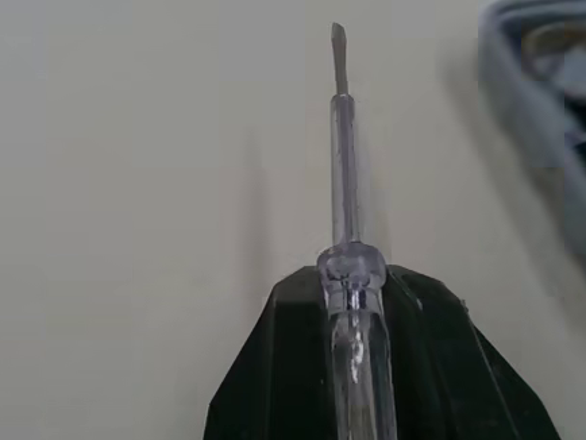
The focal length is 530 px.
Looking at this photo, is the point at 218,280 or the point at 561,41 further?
the point at 561,41

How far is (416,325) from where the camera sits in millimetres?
73

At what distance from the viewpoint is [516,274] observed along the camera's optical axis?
0.493 ft

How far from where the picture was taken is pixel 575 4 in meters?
0.186

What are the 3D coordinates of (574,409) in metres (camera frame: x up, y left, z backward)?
(-0.047, -0.070, -0.129)

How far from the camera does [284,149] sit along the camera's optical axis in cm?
18.0

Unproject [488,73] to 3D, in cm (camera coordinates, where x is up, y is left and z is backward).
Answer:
(5.0, -6.7, -18.1)

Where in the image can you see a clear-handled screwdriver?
[342,138]

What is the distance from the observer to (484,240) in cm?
15.7

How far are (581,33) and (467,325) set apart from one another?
154mm

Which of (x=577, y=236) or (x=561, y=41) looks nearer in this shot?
(x=577, y=236)

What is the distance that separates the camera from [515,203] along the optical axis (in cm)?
16.3

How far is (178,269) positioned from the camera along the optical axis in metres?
0.159

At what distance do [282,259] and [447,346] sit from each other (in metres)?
0.093

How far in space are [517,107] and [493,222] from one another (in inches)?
1.47

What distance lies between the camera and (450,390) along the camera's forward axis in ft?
0.204

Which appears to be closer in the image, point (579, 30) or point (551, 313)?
point (551, 313)

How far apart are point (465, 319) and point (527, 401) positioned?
0.048ft
